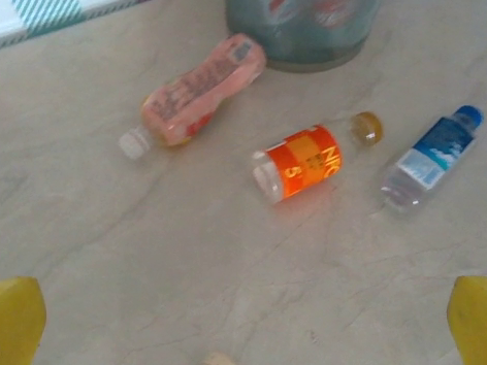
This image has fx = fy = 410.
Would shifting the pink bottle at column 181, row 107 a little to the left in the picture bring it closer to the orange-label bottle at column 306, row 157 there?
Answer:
no
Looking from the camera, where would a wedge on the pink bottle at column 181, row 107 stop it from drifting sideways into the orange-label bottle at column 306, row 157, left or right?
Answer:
right
